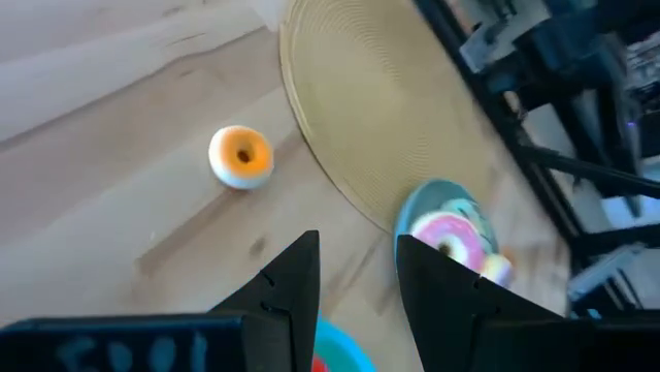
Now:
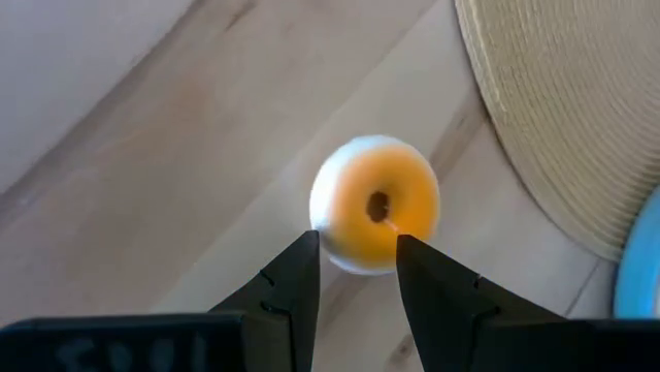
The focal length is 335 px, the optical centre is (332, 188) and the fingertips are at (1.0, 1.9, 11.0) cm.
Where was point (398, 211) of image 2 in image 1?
[253, 159]
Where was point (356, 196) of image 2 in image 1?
[231, 148]
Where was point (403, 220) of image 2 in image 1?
[256, 163]
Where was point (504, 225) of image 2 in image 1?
[319, 198]
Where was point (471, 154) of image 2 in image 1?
[296, 158]
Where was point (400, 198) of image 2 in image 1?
[252, 155]
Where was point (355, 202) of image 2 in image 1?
[231, 150]
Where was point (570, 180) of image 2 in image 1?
[358, 182]
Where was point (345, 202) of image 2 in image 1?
[226, 150]
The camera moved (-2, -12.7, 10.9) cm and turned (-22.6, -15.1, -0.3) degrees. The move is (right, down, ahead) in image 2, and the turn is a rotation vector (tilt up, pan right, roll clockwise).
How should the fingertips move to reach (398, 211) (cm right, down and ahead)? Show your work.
Match in image 1: (253, 159)
Lens distortion: small
Without the rotation = (253, 159) rotated by (22.6, 15.1, 0.3) degrees = (340, 15)
Disparity in y = 15 - 211 = -196 px
Pixels from centre = 15 - 188 = -173 px
Depth = (focal length * move down - pixels from centre * move ahead) / disparity = (335 * (-12.7) - (-173) * 10.9) / (-196) = (-4254.5 - (-1885.7)) / (-196) = -2368.8 / (-196) = 12.1 cm
Right of the camera = (x - centre x) * depth / focal length = (398 - 332) * 12.1 / 335 = 2.4 cm
Down from the camera = (y - centre y) * depth / focal length = (211 - 188) * 12.1 / 335 = 0.8 cm
Offset = (right, down, depth) - fingertips = (2.4, 0.8, 12.1) - (1.0, 1.9, 11.0) = (1.4, -1.1, 1.1) cm
Would the fingertips close on that exact spot? maybe
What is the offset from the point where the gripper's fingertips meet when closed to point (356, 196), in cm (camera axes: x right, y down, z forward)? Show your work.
Match in image 1: (231, 148)
Lens distortion: small
Without the rotation = (231, 148) rotated by (22.6, 15.1, 0.3) degrees = (317, 4)
Disparity in y = 4 - 196 = -192 px
Pixels from centre = 4 - 188 = -184 px
Depth = (focal length * move down - pixels from centre * move ahead) / disparity = (335 * (-12.7) - (-184) * 10.9) / (-192) = (-4254.5 - (-2005.6)) / (-192) = -2248.9 / (-192) = 11.7 cm
Right of the camera = (x - centre x) * depth / focal length = (356 - 332) * 11.7 / 335 = 0.8 cm
Down from the camera = (y - centre y) * depth / focal length = (196 - 188) * 11.7 / 335 = 0.3 cm
Offset = (right, down, depth) - fingertips = (0.8, 0.3, 11.7) - (1.0, 1.9, 11.0) = (-0.2, -1.6, 0.7) cm
Would the fingertips close on that exact spot? maybe
